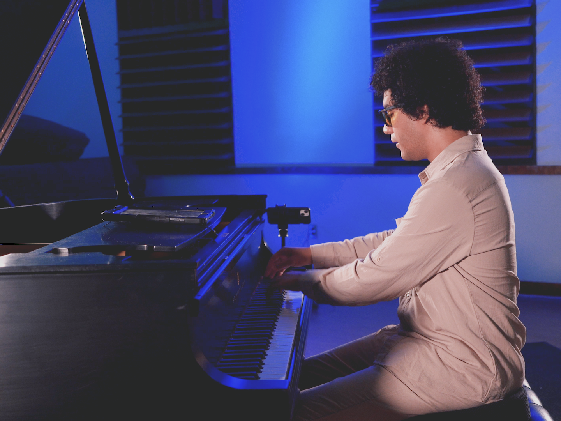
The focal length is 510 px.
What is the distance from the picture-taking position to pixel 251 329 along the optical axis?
1448 millimetres

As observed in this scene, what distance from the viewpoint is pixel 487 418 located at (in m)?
1.26

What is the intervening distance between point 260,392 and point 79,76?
4161 millimetres

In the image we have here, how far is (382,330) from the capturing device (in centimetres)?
165

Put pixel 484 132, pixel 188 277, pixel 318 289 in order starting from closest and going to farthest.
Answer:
1. pixel 188 277
2. pixel 318 289
3. pixel 484 132

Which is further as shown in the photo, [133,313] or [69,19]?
[69,19]

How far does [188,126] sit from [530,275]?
2.98 meters

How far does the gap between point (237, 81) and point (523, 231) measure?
8.28 ft

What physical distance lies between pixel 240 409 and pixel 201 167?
3.55 meters

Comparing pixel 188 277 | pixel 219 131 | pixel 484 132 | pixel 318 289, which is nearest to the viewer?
pixel 188 277

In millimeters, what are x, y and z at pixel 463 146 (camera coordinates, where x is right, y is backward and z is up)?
(500, -1398, 175)

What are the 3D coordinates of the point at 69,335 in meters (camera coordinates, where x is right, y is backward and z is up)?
(-0.46, -1.10, -0.27)

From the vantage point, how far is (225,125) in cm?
436

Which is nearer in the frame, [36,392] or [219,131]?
[36,392]

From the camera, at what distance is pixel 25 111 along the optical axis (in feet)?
13.3

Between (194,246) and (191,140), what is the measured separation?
336 cm

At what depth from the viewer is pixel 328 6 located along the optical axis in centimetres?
396

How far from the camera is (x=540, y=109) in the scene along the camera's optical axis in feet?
11.8

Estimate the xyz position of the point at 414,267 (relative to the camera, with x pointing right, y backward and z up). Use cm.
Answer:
(34, -129, -14)

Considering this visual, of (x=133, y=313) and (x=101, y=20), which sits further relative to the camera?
(x=101, y=20)

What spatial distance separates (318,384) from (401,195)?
2509 millimetres

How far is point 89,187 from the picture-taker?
3717 mm

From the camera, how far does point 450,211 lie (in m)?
1.27
